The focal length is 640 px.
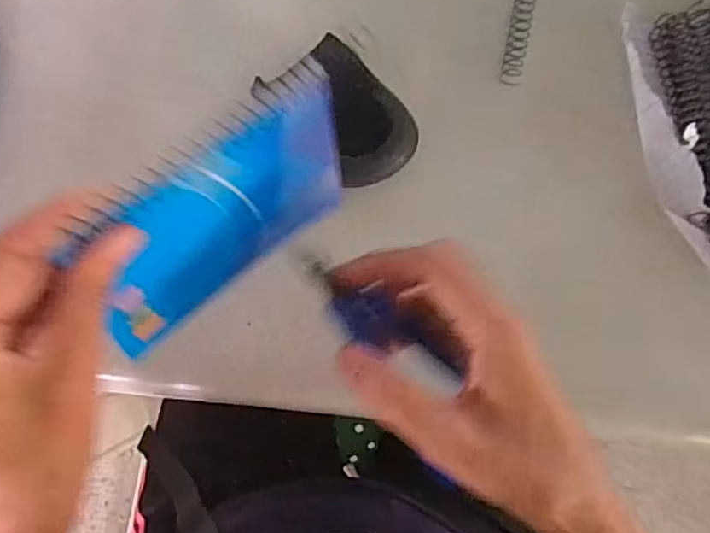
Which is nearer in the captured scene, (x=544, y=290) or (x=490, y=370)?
(x=490, y=370)

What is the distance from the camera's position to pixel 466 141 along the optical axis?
38.2 cm

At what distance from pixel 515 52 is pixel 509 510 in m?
0.27

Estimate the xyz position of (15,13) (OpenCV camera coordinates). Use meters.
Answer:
(-0.201, -0.149, 0.373)

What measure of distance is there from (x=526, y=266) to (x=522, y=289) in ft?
0.05

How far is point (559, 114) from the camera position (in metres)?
0.39

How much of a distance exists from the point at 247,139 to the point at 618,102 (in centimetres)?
25.0

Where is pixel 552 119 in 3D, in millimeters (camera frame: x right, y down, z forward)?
(116, -87, 390)

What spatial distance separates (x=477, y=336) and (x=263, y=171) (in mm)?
114

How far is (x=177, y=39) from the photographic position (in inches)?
14.93

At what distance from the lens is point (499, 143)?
0.38 m

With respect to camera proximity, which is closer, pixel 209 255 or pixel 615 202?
pixel 209 255

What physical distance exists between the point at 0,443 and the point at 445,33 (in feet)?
1.07

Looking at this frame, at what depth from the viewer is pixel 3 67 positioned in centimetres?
36.5

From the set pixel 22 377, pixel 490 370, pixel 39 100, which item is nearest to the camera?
pixel 22 377

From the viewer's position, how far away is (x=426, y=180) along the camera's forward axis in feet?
1.24

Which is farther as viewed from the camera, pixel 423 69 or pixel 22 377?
pixel 423 69

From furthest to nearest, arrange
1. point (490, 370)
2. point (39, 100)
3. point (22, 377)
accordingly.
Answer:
point (39, 100), point (490, 370), point (22, 377)

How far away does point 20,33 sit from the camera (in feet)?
1.22

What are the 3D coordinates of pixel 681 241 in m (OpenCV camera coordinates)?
(0.192, -0.014, 0.389)

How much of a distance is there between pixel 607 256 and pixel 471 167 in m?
0.10

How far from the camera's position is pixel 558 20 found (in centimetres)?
40.0

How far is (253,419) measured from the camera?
52.1 cm
